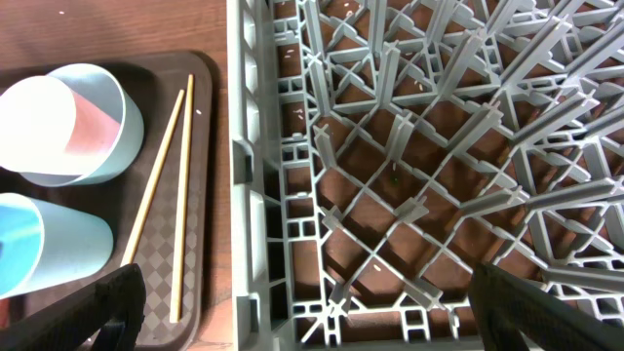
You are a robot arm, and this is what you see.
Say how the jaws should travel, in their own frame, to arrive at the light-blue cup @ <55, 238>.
Left: 192 mm, down: 71 mm, forward: 121 mm
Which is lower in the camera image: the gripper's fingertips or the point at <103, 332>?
The point at <103, 332>
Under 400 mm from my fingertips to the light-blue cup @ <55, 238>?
Yes
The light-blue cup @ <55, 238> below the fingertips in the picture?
No
